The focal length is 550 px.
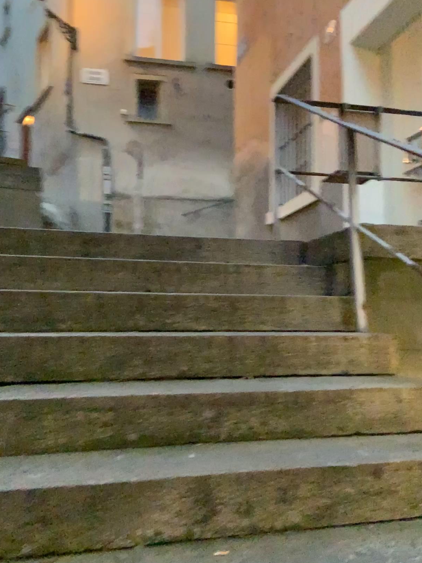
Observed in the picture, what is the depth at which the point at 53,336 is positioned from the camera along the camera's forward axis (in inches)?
76.8

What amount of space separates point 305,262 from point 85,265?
1.12 meters

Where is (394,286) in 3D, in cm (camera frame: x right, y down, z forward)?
(88, 2, 265)

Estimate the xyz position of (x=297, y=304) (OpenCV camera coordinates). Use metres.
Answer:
(0.41, 0.11, 2.63)

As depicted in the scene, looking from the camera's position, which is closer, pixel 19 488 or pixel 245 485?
pixel 19 488

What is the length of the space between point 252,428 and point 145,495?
1.67ft

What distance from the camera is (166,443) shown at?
1679 millimetres

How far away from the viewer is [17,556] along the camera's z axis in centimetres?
128

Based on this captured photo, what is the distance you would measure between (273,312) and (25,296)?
3.57 ft

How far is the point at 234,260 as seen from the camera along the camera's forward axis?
2923 millimetres

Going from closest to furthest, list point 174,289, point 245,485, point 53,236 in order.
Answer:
point 245,485 < point 174,289 < point 53,236

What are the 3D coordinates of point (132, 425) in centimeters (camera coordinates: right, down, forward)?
(-24, 43, 167)

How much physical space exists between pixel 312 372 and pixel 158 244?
121cm

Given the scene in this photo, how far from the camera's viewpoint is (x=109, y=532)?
1.33m

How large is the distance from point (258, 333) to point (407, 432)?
661 mm

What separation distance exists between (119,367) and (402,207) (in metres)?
3.20

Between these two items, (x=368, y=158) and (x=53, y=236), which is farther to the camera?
(x=368, y=158)

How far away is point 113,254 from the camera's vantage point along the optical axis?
2.81 metres

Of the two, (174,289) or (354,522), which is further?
(174,289)

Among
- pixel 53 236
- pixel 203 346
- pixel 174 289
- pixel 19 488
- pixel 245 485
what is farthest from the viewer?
pixel 53 236

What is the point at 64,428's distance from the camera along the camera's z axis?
5.30 feet

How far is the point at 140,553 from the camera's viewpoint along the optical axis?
1.31 metres

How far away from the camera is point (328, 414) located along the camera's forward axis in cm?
186
